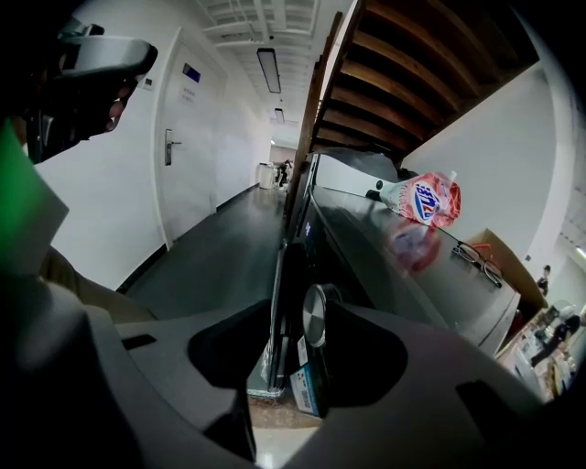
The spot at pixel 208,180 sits 173 cm from the camera.
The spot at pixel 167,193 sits 103 cm from the camera.
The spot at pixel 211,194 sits 192 cm from the camera.
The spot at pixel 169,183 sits 103 cm from the camera.
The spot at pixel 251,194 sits 350 cm from the camera.
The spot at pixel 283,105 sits 284 cm from the camera.
